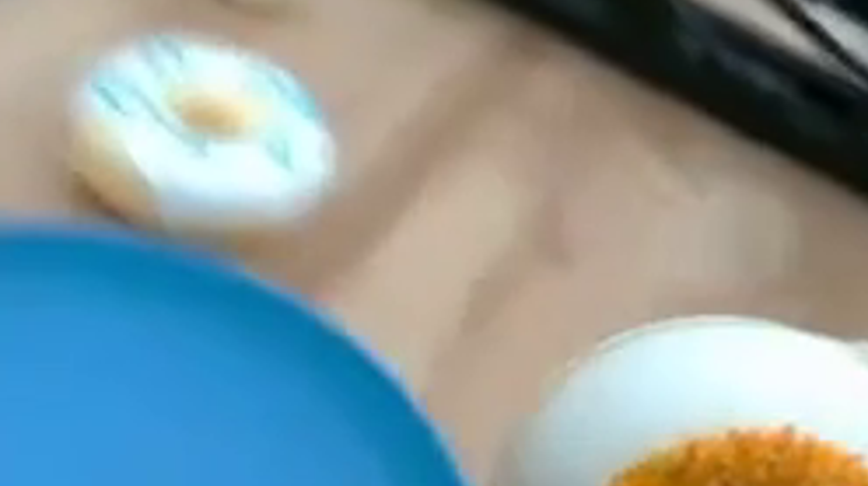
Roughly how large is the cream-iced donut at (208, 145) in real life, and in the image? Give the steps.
True size ≈ 7.9 cm
Edge pixels: (75, 134), (330, 134)
Size in pixels = 330 - 75 = 255 px
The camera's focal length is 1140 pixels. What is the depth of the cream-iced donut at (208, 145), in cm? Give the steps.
Distance from the camera = focal length × true size / size in pixels = 1140 × 7.9 / 255 = 35.3 cm
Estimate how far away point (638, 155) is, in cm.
48.9
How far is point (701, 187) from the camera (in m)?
0.488
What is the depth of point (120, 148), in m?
0.341
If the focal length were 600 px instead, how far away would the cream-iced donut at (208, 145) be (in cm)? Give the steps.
Distance from the camera = focal length × true size / size in pixels = 600 × 7.9 / 255 = 18.6 cm
